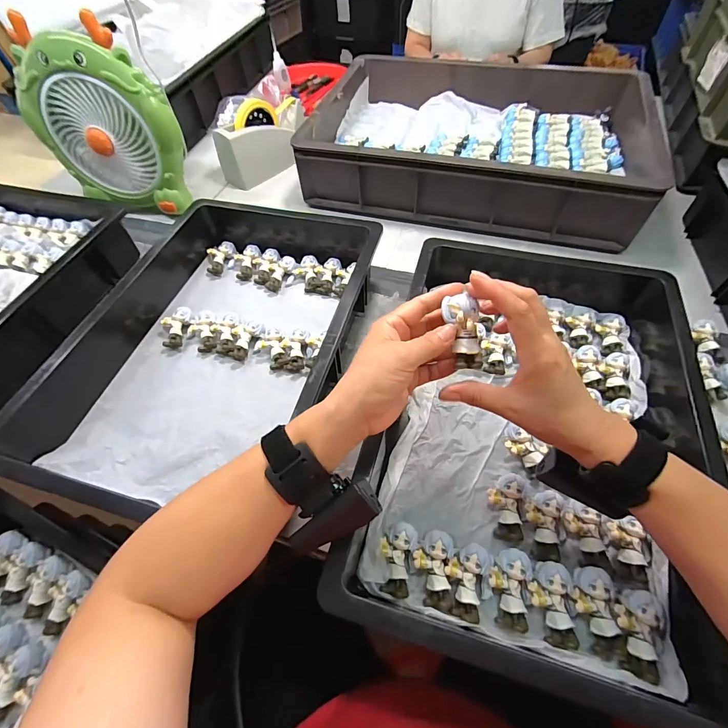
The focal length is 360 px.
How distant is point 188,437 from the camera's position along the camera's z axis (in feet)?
1.37

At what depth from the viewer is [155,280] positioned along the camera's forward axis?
559 millimetres

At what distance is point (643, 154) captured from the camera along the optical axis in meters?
0.54

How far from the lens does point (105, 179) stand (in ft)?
2.04

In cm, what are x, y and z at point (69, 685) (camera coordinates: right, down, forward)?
(-15.2, 16.6, 18.6)

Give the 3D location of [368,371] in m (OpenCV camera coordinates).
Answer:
(0.003, 0.006, 0.251)

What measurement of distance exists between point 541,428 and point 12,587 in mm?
583

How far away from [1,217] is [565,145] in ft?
3.10

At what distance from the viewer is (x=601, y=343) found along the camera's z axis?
0.46 metres

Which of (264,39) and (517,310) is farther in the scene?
(264,39)

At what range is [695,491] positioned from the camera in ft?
0.75

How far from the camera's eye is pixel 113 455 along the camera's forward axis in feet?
1.32

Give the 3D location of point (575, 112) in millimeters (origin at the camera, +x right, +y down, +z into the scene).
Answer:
(397, -473, 675)

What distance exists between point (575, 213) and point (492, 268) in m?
0.14

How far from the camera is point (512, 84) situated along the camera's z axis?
699mm

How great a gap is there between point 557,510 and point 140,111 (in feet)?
2.43

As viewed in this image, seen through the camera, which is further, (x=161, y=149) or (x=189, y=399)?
(x=161, y=149)

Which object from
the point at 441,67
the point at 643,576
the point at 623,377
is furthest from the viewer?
the point at 441,67

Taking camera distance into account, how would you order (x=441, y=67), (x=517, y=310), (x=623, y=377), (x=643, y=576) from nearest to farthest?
(x=517, y=310) → (x=643, y=576) → (x=623, y=377) → (x=441, y=67)

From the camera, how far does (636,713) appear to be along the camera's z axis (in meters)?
0.22

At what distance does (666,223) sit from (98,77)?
86.7cm

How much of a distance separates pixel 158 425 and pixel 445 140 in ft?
2.20
